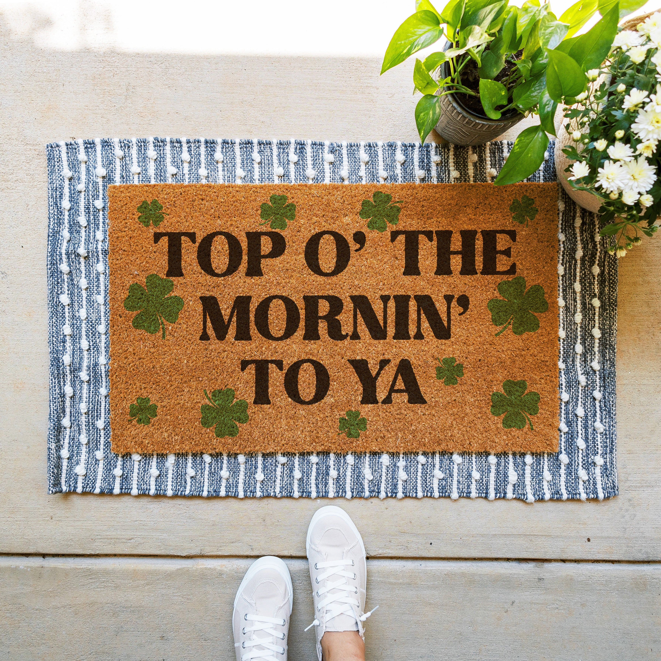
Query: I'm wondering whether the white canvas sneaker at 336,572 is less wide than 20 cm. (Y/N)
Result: Y.
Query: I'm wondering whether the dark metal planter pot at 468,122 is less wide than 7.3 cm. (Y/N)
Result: N.
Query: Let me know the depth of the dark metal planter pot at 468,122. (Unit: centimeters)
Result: 84.0 cm.
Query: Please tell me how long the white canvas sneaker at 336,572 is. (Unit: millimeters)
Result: 252 mm.
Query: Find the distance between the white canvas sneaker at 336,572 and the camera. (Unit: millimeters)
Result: 904 mm.
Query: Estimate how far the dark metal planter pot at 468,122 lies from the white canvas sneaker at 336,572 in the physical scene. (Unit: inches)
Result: 28.8 in.
